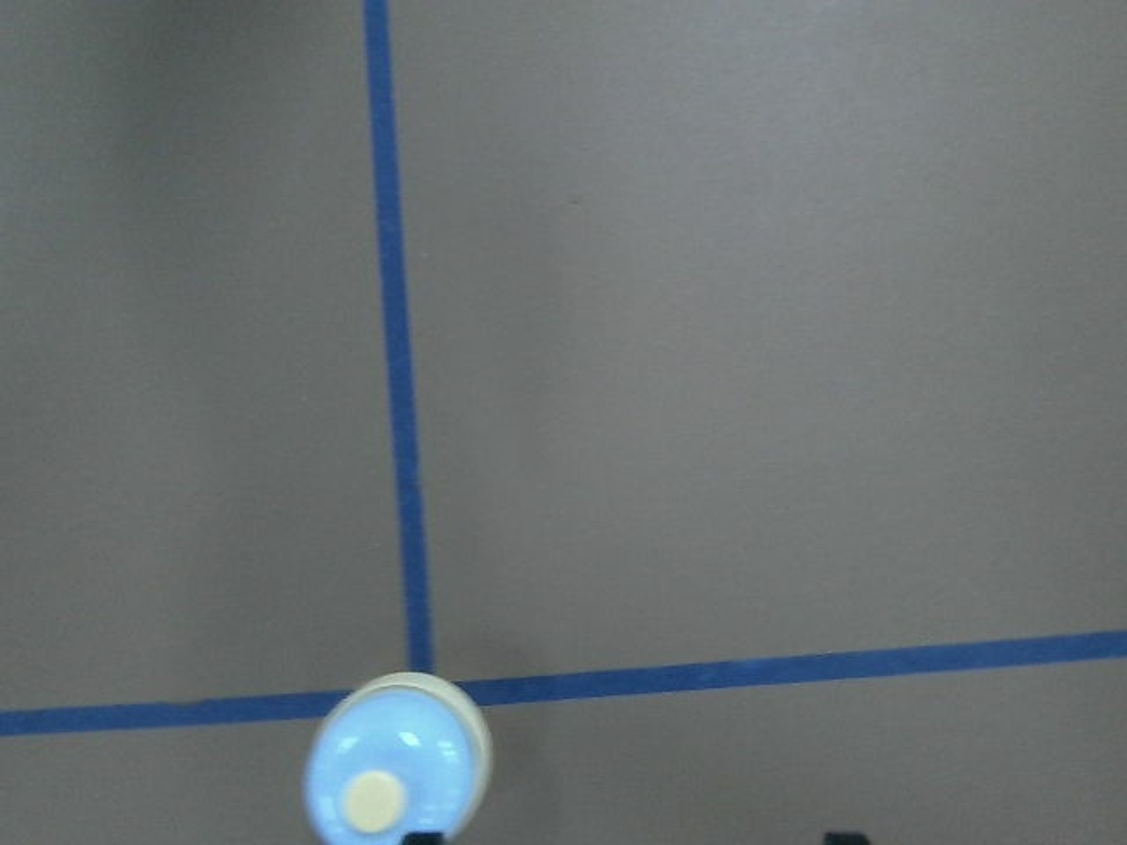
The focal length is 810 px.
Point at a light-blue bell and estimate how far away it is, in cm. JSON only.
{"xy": [400, 757], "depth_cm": 27.5}
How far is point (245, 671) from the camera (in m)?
0.319
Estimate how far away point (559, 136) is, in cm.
32.0
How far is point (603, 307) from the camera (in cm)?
31.5
